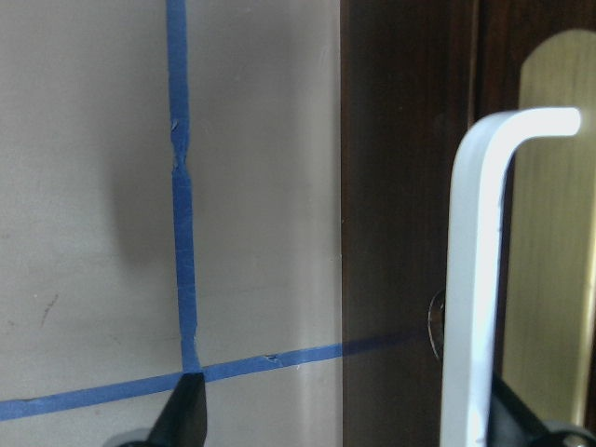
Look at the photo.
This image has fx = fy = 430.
Q: What's the z-distance of the small white handle near x=475, y=280 from the camera? A rough figure will do. Spell it out.
A: Thirteen centimetres.
Q: What's the z-distance of the surface at x=175, y=346 from the camera? A rough figure will do. Spell it out.
A: Twenty-five centimetres.
Q: What's the z-distance of the surface at x=75, y=104 from the camera? A rough figure will do. Spell it out.
A: Twenty-one centimetres.
Q: What's the z-distance of the surface at x=240, y=35 from the camera? A rough figure will do. Spell it out.
A: Twenty-four centimetres.
Q: What's the z-distance of the drawer near x=405, y=185 from the camera? A rough figure will do. Spell it out.
A: Twenty centimetres.
Q: What's the z-distance of the surface at x=575, y=335 from the camera? A rough figure will do. Spell it out.
A: Twelve centimetres.
